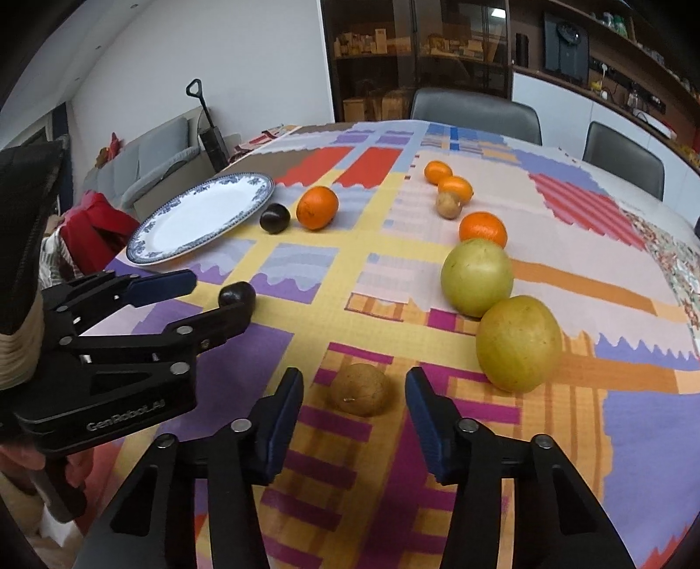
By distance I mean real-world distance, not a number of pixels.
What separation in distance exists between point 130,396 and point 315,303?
0.444 ft

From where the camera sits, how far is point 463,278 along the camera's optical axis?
149 mm

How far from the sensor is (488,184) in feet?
0.98

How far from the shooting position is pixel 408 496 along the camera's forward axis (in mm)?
101

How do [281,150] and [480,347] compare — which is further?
[281,150]

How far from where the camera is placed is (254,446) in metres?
0.07

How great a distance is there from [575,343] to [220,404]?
9.31 inches

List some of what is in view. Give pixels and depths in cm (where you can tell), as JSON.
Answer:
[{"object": "green apple", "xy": [476, 276], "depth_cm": 14.4}, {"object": "plum", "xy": [237, 295]}, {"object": "yellow pear", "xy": [518, 344], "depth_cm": 10.7}, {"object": "brown kiwi", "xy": [359, 389], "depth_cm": 11.9}, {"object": "red bag", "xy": [99, 230]}]

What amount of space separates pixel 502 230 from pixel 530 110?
2.206 ft

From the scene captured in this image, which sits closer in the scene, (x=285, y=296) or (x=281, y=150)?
(x=285, y=296)

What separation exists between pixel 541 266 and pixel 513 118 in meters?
0.62

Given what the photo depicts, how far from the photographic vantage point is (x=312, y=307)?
0.603ft

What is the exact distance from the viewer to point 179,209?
1.081 ft

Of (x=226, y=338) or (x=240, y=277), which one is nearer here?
(x=226, y=338)

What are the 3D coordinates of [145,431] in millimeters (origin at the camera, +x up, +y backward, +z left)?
(-86, -124, 139)

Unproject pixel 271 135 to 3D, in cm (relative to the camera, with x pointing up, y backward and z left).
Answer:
(102.2, -136.9, 51.0)

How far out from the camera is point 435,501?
97 millimetres

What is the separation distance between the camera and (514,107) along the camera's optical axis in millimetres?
493
